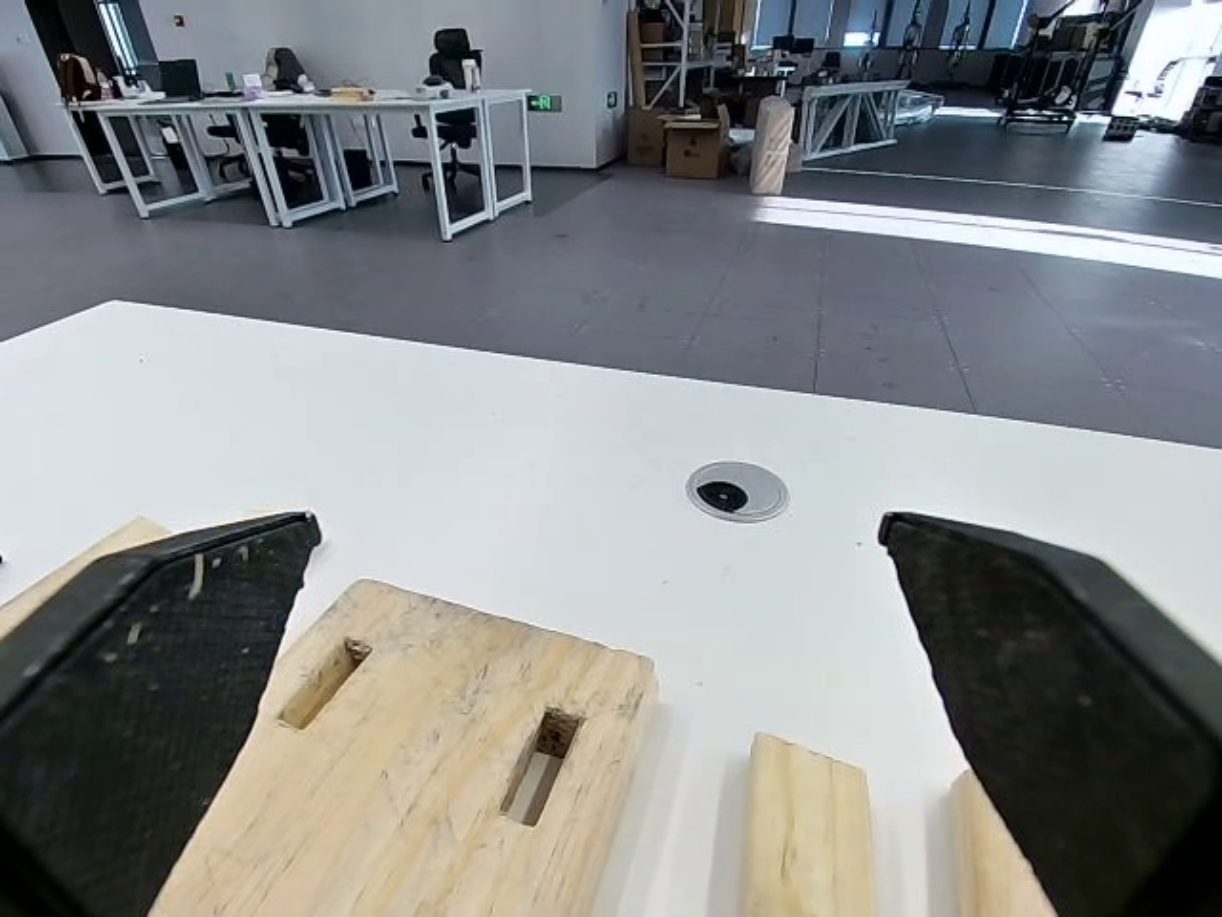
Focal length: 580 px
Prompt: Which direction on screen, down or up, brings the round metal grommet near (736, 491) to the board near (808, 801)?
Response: Down.

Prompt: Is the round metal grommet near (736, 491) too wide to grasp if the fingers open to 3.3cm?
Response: Yes.

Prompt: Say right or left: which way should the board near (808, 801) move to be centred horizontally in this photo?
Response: Left.

